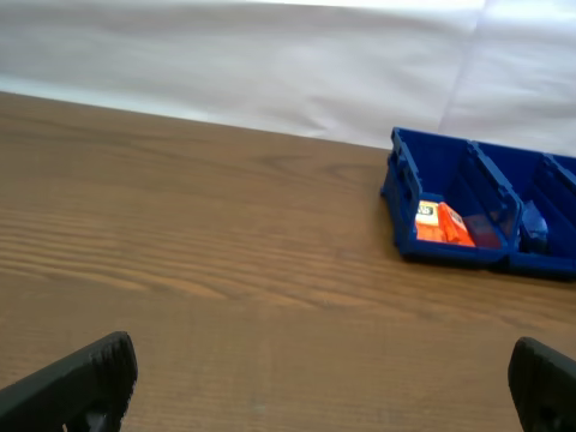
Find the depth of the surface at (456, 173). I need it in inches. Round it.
19
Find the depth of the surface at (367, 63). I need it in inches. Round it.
21
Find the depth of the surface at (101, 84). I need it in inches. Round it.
23
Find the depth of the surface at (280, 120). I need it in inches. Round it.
23
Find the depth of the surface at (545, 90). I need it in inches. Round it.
21
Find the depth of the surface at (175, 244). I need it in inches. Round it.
14
